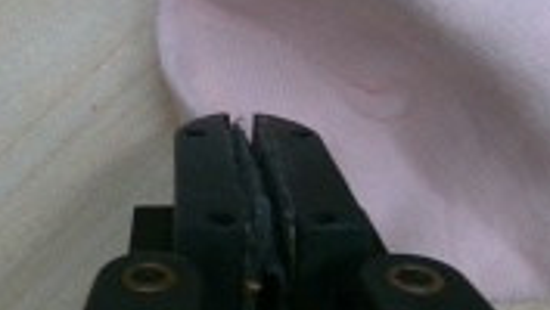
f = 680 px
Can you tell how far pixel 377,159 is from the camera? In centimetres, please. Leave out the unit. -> 10.3
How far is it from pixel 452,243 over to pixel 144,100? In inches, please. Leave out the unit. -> 2.2
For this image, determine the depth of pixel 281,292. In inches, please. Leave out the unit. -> 3.1
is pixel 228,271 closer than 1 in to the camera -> No.
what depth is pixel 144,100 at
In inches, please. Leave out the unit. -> 4.6
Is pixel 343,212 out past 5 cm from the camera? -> Yes.
